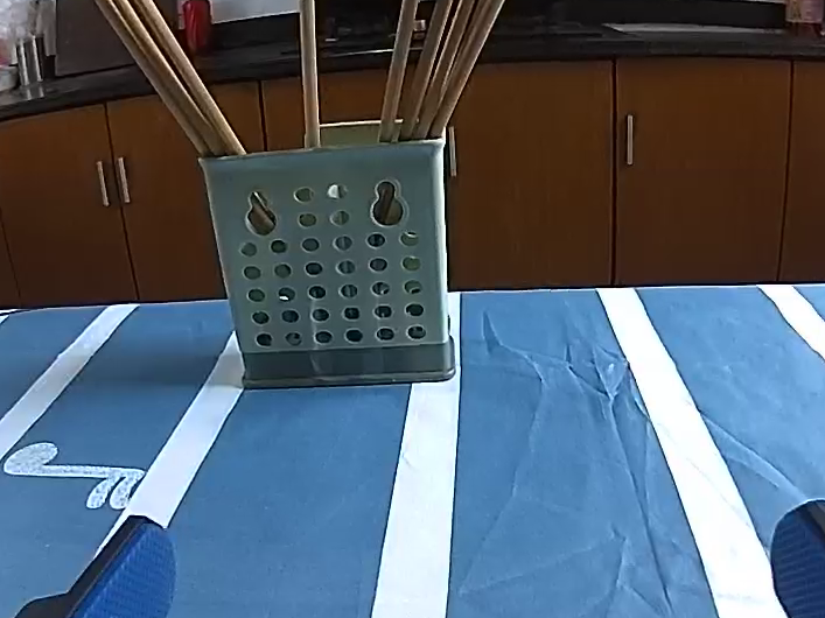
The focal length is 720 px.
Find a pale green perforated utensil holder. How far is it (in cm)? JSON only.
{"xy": [336, 293], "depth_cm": 41.3}
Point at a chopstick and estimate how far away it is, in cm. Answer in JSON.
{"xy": [394, 88], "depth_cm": 35.5}
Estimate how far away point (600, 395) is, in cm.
41.3
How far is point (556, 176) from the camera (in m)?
1.58
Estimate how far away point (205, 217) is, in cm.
160.5
